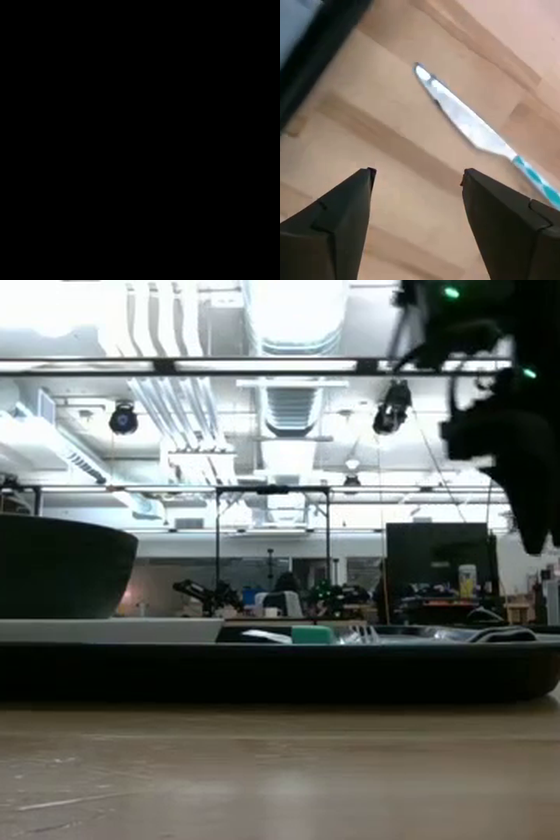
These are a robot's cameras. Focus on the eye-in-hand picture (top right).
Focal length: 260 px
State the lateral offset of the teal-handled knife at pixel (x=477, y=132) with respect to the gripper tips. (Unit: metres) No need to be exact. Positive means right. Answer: 0.05
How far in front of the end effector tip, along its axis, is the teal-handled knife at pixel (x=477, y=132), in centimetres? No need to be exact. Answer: 10
